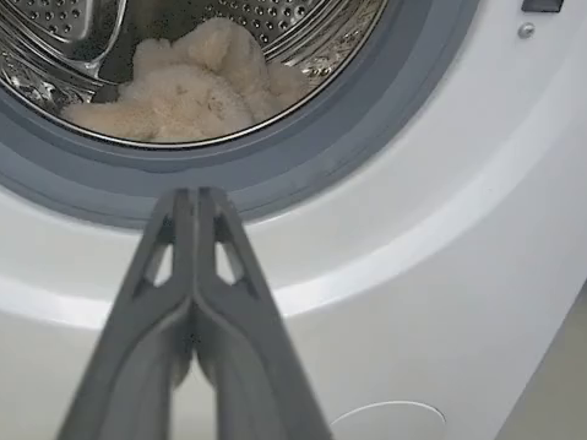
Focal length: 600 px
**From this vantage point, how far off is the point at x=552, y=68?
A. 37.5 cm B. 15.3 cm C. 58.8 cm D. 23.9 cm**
A

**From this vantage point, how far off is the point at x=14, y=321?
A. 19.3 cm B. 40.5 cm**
B

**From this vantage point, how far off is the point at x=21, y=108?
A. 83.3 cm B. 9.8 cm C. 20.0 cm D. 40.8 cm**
D

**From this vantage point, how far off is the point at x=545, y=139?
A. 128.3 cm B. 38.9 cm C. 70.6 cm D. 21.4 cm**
B

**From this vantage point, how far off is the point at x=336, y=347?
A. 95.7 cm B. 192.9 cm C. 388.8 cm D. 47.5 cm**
D

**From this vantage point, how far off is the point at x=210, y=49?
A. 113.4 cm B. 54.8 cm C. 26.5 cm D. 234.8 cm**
B

